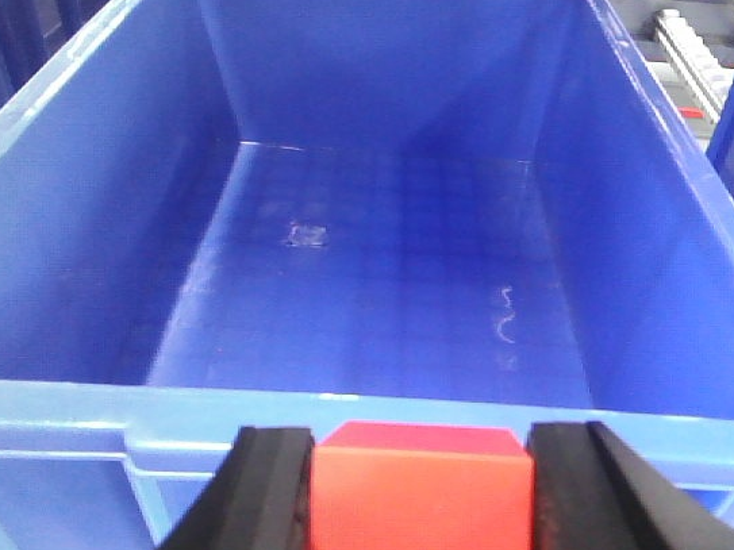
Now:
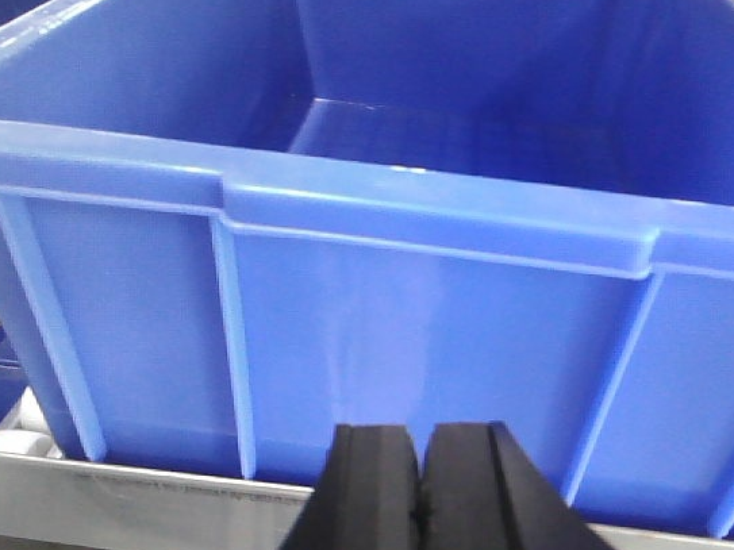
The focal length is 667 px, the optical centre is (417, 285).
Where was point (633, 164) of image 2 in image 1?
[556, 209]
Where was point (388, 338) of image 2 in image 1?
hidden
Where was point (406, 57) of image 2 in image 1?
[331, 100]
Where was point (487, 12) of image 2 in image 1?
[408, 56]
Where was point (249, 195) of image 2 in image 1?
[152, 451]
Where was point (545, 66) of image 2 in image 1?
[469, 105]
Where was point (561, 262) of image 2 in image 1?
hidden
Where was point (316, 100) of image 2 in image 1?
[243, 144]
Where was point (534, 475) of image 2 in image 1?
on the gripper
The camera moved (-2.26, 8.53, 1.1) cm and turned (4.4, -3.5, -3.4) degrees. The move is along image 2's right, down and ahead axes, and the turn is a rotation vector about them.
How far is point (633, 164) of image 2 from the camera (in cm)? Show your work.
In image 1: (556, 209)
Lens distortion: small
With the camera's turn undone = (556, 209) rotated by (-4.4, 3.5, 3.4) degrees = (601, 269)
Disparity in y = 269 - 164 = 105 px
Pixels from centre = 269 - 285 = -16 px
Depth = (focal length * move down - pixels from centre * move ahead) / disparity = (667 * 8.53 - (-16) * 1.1) / 105 = (5689.51 - (-17.6)) / 105 = 5707.11 / 105 = 54.4 cm
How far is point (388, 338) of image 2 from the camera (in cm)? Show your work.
In image 1: hidden, so can't triangulate
Depth: about 23.5 cm
